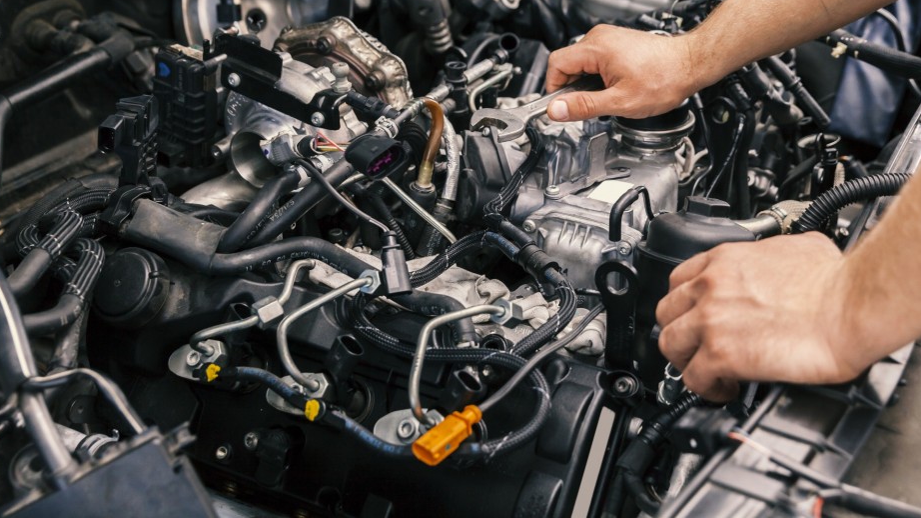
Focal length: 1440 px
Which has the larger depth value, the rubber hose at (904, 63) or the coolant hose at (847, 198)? The rubber hose
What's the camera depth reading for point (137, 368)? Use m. Around 1.39 metres
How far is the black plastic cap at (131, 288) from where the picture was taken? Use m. Around 1.35 metres
